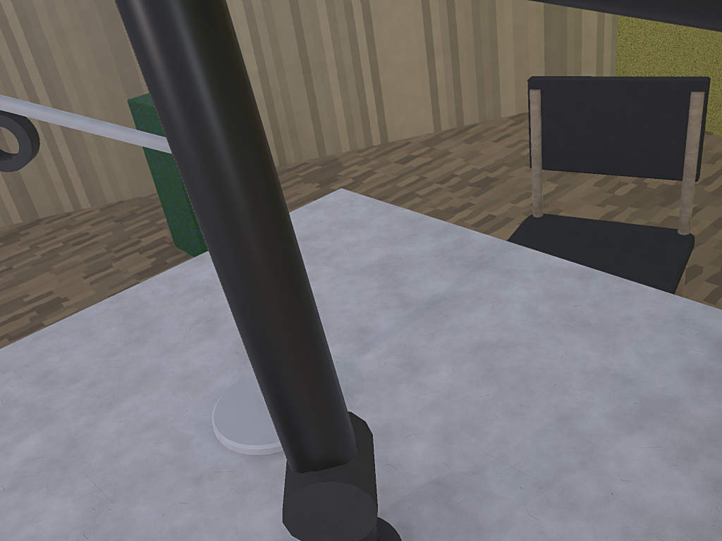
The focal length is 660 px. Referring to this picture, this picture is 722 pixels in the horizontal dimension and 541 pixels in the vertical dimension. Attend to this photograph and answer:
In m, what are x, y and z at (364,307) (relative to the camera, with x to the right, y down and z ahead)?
(0.004, 0.051, 0.915)

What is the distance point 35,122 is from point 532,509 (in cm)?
365.7

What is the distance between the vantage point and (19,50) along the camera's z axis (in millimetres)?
3368

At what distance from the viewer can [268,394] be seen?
42.6cm

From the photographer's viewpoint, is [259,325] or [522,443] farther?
[522,443]

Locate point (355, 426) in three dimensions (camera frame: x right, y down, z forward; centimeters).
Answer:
(-0.5, 11.8, 49.7)

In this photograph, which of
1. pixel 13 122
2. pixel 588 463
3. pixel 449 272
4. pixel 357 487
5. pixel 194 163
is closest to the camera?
pixel 194 163

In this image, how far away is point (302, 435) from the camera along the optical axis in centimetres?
43.5

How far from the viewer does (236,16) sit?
350.7cm

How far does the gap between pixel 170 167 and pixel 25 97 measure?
1.298 metres

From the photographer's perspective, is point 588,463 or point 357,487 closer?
point 357,487

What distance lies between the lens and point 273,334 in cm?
39.5

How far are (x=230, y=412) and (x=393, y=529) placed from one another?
0.867 ft

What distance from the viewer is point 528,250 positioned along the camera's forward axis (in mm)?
982

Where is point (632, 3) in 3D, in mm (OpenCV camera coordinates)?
(108, -106, 263)

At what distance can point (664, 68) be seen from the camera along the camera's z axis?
3.629 m

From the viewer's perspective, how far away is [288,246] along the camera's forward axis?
0.382m

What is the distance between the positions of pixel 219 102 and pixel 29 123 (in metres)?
0.352

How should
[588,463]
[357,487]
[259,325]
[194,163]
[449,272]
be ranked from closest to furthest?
[194,163], [259,325], [357,487], [588,463], [449,272]

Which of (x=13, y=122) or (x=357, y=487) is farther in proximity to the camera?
(x=13, y=122)

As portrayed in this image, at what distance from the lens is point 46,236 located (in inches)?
139.00

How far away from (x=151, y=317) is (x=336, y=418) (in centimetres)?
61.3

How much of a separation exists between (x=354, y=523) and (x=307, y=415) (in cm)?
9.5
